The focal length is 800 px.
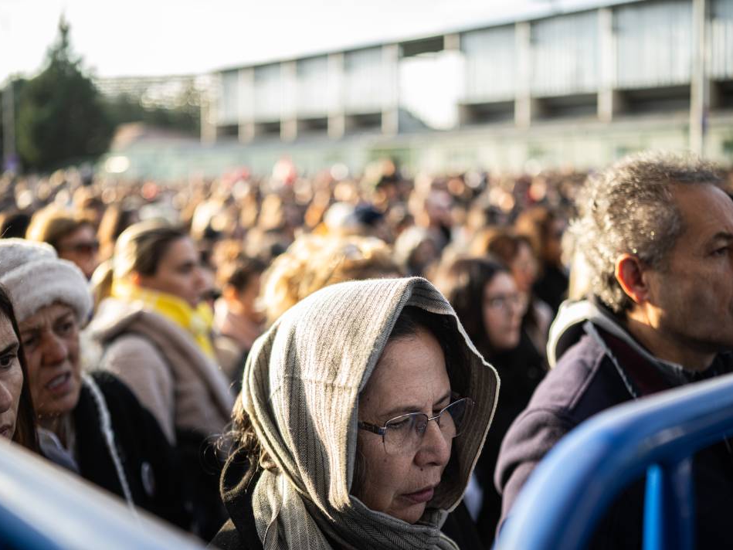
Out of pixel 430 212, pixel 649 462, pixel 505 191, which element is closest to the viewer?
pixel 649 462

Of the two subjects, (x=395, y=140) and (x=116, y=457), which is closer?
(x=116, y=457)

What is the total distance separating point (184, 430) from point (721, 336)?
2338 mm

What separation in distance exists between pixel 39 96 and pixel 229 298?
5328 cm

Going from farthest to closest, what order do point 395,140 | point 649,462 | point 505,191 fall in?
1. point 395,140
2. point 505,191
3. point 649,462

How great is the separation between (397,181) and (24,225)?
1031 centimetres

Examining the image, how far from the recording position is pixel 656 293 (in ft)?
7.79

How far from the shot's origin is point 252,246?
23.3 ft

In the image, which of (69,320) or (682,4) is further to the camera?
(682,4)

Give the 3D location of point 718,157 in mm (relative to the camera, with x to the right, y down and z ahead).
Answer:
(13979, -4676, 31535)

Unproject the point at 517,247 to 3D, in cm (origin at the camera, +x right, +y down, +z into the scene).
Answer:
(109, -20, 578)

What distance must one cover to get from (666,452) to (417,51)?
162ft

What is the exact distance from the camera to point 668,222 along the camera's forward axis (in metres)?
2.35

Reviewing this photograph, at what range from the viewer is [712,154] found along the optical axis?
31.8 meters

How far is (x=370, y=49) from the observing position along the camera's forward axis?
163ft

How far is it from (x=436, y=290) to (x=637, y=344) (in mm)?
875

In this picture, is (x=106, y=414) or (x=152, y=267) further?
(x=152, y=267)

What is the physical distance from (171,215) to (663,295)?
569cm

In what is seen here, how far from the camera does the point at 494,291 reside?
4.29m

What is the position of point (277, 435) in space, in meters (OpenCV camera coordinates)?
(-0.19, 0.34, 1.70)

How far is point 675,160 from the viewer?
2583mm

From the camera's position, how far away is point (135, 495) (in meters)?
2.73

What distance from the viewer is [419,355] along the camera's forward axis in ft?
5.74
